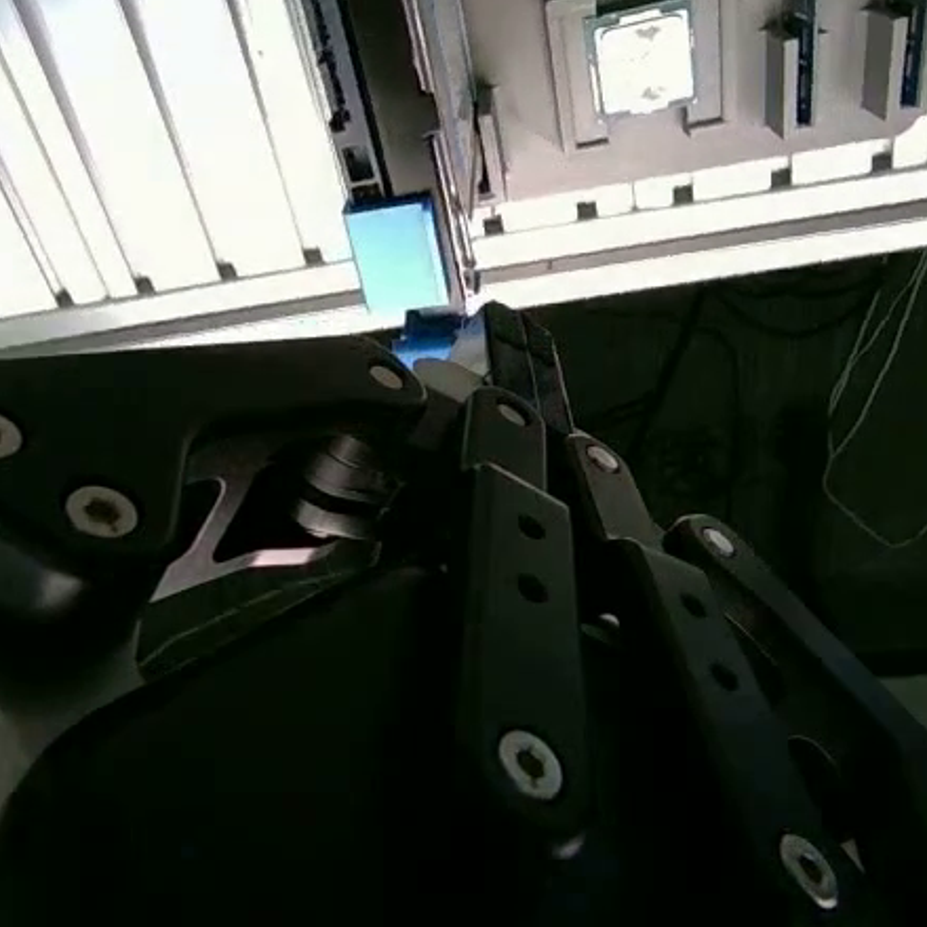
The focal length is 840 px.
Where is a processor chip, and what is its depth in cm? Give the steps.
Position in the image: (641, 47)
Edges: (636, 9), (650, 111)
Span in pixels = sqrt((650 - 636)**2 + (111 - 9)**2) = 103 px
Real span ~ 3.5 cm
Distance from the camera = focal length * real span / span in pixels = 840 * 3.5 / 103 = 28.5 cm
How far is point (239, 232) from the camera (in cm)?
36.0
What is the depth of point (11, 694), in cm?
6.6
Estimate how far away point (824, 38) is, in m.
0.300
